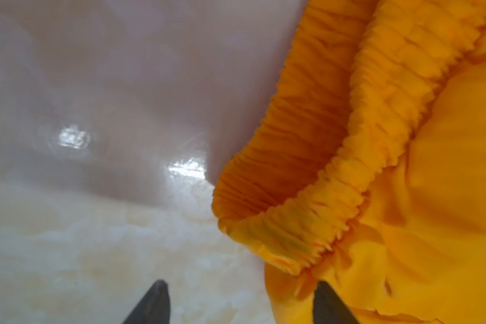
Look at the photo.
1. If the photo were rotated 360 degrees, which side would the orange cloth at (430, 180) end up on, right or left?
Right.
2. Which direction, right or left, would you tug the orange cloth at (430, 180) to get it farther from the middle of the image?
Right.
